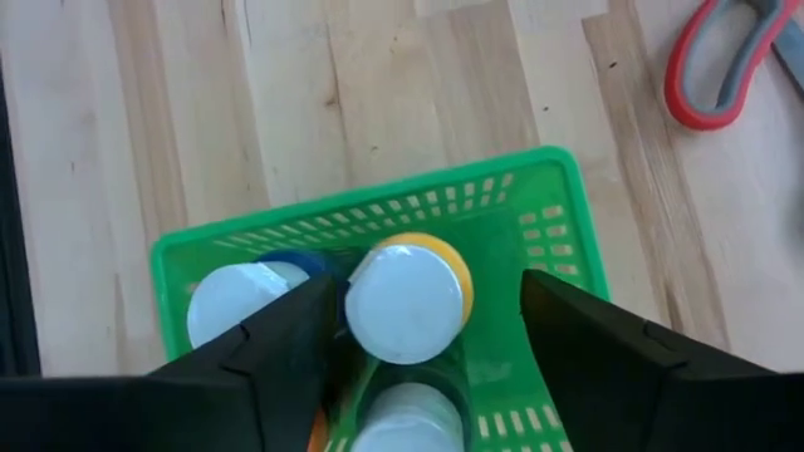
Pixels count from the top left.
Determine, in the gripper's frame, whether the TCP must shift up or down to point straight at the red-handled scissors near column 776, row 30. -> up
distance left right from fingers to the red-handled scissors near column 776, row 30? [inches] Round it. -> 6 inches to the right
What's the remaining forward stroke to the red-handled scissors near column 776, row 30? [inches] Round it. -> around 4 inches
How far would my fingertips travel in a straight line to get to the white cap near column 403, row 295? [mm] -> around 18 millimeters
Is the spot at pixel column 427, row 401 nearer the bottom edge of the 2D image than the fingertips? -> yes
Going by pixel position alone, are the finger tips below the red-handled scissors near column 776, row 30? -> yes
